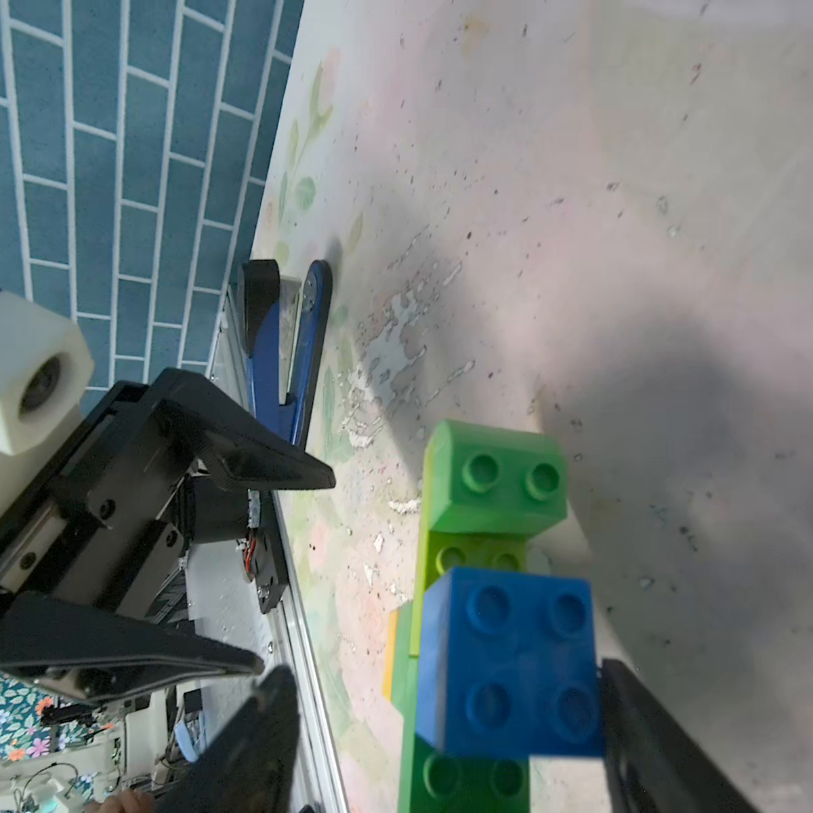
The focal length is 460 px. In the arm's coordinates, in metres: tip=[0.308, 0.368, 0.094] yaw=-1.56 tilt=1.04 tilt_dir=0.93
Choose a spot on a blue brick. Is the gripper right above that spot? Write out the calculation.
Blue brick: pixel (511, 654)
Going straight down, the gripper lands at: (650, 610)
Gap right in the image ≈ 0.017 m (measured parallel to the ground, though from here the point appears left of the landing spot)
Gap up in the image ≈ 0.010 m (measured parallel to the ground, though from here the point appears below the landing spot)
Image right, in the arm's axes = (cos(yaw), sin(yaw)) = (cos(-1.56), sin(-1.56)) = (0.011, -1.000)
Image up, in the arm's axes = (-sin(yaw), cos(yaw)) = (1.000, 0.011)
Move = gap right × image right + gap up × image up = 0.017 × (0.011, -1.000) + 0.010 × (1.000, 0.011) = (0.010, -0.017) m
Goal = tip + move = (0.308, 0.368) + (0.010, -0.017) = (0.318, 0.351) m
Length of the move = √(0.010² + (-0.017)²) = 0.01972 m
Lined up (within 0.02 m)? 0.01972 < 0.02, so yes
